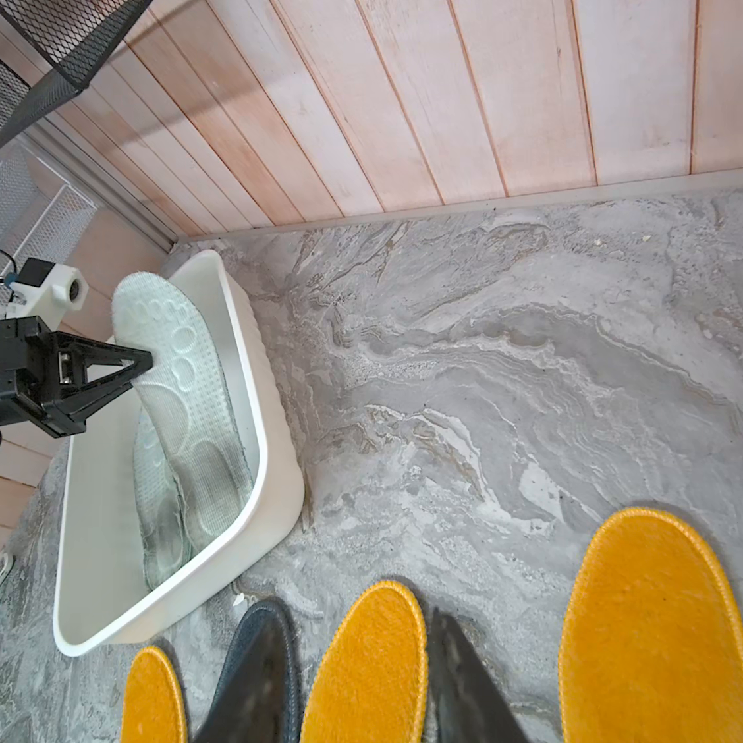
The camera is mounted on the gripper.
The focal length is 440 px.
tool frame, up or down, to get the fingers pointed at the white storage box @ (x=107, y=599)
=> To aim directly at the white storage box @ (x=107, y=599), the end effector must shift, in its own frame, down.
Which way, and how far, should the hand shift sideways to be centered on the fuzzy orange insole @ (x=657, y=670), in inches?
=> Looks like 5.6 in to the right.
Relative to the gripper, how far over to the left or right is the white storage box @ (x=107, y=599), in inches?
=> Something like 9.2 in to the left.
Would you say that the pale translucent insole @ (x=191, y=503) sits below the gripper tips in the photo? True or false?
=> False.
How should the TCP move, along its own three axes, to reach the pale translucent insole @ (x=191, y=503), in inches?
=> It's 6.4 in to the left, 7.3 in down and 10.3 in forward in the gripper's frame.
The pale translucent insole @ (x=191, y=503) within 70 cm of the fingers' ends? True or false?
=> true
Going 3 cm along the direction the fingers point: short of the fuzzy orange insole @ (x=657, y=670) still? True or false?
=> true
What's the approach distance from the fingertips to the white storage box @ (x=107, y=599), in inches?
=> 8.6 in.
